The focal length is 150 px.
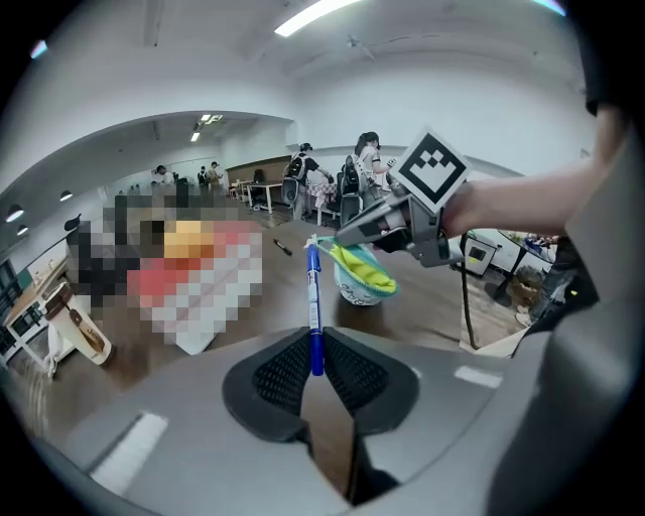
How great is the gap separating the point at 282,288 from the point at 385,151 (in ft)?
9.035

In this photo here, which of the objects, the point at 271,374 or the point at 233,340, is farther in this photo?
the point at 233,340

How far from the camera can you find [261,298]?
33.9 cm

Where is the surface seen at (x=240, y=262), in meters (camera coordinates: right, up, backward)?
(-0.170, -0.015, -0.310)

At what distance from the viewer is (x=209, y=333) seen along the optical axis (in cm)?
23.2

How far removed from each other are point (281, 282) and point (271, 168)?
454.0 centimetres

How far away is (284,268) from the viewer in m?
0.443

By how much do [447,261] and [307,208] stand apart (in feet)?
11.254

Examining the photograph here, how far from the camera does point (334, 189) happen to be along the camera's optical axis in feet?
8.916

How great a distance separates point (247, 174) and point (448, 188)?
5772 mm

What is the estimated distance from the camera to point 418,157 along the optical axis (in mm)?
118

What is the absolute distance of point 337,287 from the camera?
0.371 m

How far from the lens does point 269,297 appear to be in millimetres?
342

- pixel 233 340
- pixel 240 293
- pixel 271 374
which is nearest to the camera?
pixel 271 374

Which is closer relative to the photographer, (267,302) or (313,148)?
(267,302)

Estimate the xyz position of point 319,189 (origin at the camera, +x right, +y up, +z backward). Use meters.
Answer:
(0.027, 1.191, -2.605)

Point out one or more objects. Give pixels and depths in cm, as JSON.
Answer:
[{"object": "black pen", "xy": [283, 247], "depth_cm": 54.9}, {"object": "blue pen", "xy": [313, 302], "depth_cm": 13.1}, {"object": "teal pencil pouch", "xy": [361, 271], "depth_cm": 21.8}]

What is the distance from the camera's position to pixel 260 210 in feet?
13.674
